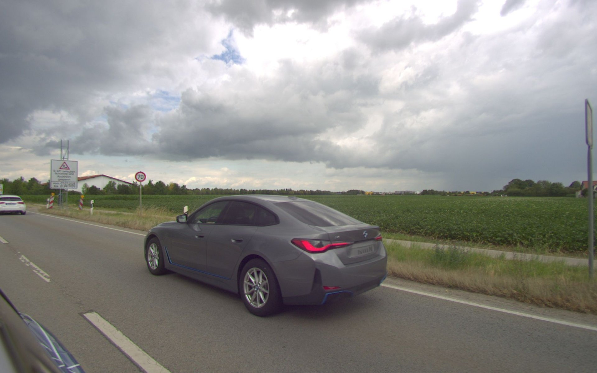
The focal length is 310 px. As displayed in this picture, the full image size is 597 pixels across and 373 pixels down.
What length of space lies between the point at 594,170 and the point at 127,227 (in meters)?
15.6

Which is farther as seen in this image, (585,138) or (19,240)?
(19,240)

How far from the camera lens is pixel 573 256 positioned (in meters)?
9.10

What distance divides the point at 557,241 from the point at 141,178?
758 inches

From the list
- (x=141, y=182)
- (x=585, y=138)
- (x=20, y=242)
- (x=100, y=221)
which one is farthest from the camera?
(x=141, y=182)

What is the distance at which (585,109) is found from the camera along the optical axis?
4.71 metres

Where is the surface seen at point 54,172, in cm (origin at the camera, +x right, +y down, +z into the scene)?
(-2112, -109, 2737)

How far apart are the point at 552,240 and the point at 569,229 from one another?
0.66 m

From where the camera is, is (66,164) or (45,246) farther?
(66,164)

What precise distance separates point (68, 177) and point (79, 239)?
2204cm

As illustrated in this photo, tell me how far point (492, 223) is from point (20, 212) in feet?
93.4

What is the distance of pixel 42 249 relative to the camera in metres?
8.31

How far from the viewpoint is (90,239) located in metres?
10.5

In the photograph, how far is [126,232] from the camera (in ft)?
41.9

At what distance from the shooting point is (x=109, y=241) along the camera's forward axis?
1012cm

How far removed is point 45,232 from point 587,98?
16774mm

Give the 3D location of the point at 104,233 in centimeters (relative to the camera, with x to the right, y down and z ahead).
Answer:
(-758, 187, 1238)

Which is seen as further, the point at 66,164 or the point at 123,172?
the point at 66,164

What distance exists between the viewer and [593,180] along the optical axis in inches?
196

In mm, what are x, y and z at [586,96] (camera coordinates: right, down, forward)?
(4465, -1314, 4738)

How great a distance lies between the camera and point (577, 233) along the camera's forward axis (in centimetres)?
998

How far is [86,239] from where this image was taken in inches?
412

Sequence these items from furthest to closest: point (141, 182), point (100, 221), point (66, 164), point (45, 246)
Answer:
point (66, 164) > point (141, 182) > point (100, 221) > point (45, 246)
